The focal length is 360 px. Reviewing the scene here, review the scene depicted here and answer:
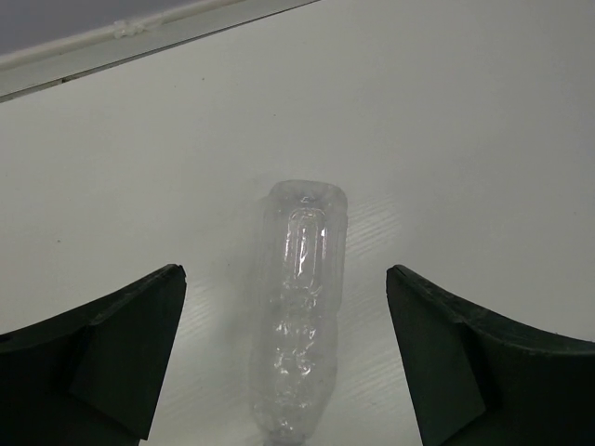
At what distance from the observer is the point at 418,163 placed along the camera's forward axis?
1.065 ft

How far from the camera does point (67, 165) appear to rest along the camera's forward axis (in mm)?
290

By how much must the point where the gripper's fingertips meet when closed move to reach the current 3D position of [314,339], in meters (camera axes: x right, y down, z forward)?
(0.016, 0.059, 0.095)

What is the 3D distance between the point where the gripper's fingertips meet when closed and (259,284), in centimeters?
15.0

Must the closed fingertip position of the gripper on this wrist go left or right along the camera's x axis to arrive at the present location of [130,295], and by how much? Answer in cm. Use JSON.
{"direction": "left", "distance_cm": 4.3}

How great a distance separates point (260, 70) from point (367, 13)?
0.390 ft

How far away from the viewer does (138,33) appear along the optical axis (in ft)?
1.040

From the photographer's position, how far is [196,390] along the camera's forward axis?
279 millimetres

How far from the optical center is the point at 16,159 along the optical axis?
0.286 metres

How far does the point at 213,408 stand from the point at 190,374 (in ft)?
0.103

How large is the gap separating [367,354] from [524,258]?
168 mm

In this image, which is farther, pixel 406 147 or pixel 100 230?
pixel 406 147

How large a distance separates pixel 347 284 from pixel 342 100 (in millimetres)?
163

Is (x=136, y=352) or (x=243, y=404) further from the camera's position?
(x=243, y=404)

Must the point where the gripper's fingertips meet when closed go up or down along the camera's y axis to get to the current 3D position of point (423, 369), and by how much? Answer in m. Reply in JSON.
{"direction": "down", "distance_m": 0.025}

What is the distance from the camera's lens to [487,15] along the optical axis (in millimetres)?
356

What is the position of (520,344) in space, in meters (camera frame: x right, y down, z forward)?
(0.039, 0.021, 0.064)

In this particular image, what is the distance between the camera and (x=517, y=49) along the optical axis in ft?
1.164

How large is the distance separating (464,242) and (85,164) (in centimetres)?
32.6

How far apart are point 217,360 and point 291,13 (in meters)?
0.310

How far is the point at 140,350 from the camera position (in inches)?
4.26

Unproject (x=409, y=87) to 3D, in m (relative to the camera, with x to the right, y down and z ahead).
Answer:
(0.101, -0.130, 0.335)

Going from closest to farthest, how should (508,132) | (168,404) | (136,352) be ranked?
(136,352) → (168,404) → (508,132)

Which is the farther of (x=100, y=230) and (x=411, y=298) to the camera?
(x=100, y=230)

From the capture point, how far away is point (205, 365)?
28.2 centimetres

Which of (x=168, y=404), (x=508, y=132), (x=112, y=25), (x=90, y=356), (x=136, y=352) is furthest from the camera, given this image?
(x=508, y=132)

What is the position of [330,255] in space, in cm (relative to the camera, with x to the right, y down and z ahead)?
(2.5, 2.2, 30.3)
